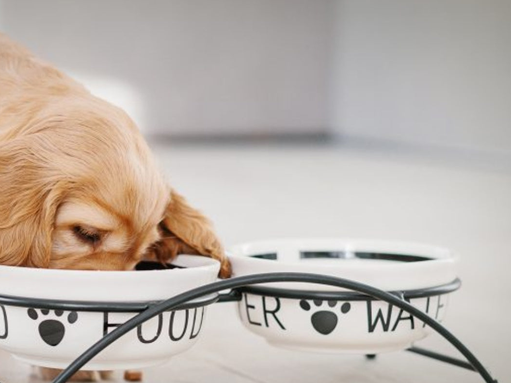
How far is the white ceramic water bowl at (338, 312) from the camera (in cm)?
95.9
